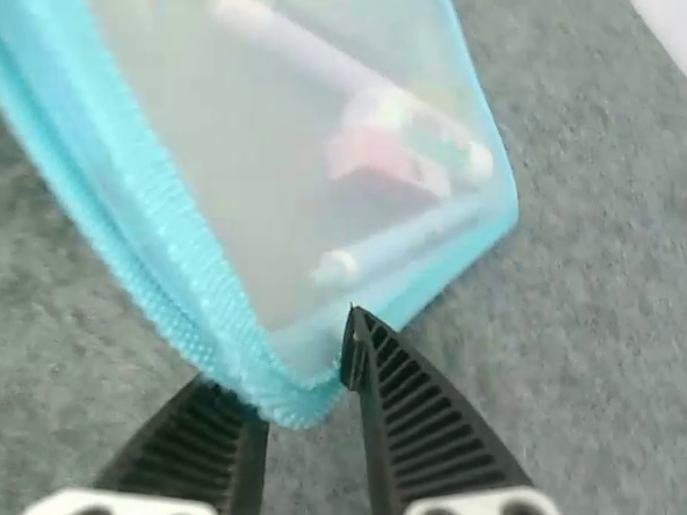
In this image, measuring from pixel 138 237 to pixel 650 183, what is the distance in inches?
12.22

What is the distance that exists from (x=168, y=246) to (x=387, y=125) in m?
0.14

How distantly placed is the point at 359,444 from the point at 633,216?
210 mm

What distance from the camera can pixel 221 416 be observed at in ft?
0.32

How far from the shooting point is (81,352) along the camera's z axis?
7.07 inches

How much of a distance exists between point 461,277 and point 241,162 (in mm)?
119

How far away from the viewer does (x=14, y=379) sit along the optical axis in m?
0.17

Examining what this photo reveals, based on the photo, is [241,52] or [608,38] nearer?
[241,52]

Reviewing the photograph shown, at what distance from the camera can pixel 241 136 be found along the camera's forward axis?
184 millimetres

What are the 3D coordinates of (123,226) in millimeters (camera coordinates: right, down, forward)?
(-43, -6, 104)

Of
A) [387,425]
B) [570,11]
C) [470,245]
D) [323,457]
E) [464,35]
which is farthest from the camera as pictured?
[570,11]

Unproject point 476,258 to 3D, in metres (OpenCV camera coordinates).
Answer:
(0.063, 0.000, 0.246)

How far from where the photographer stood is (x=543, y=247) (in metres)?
0.27

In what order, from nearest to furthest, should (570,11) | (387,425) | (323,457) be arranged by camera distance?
(387,425) → (323,457) → (570,11)

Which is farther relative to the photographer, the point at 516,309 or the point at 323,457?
the point at 516,309

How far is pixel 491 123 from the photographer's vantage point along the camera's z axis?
26.8cm

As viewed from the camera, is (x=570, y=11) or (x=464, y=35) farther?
(x=570, y=11)

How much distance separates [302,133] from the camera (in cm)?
19.7

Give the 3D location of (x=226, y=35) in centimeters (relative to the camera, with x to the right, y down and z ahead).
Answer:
(-4.2, -8.0, 19.0)

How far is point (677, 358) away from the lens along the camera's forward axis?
28.7 centimetres

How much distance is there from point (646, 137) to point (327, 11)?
0.22m

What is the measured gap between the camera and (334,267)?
185 millimetres
